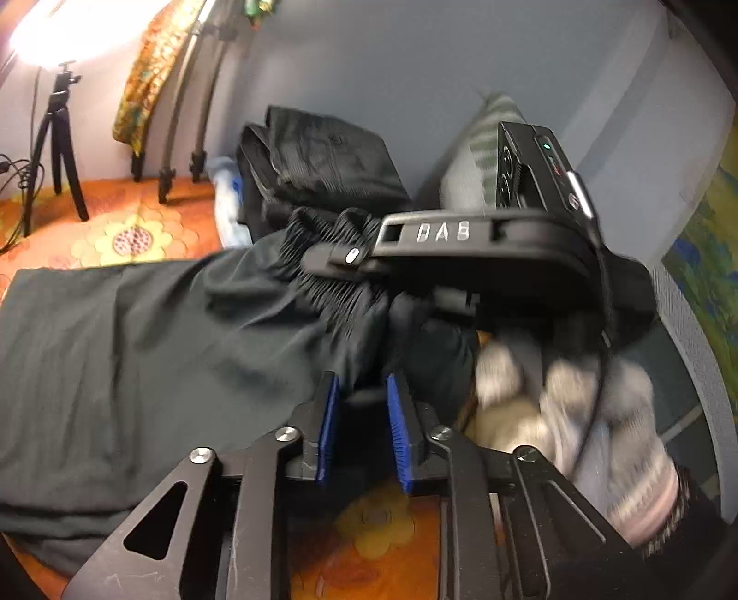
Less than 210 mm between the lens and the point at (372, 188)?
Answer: no
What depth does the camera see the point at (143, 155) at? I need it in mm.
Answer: 272 mm
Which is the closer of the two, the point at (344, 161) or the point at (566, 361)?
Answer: the point at (566, 361)
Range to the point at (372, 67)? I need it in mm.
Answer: 350 mm
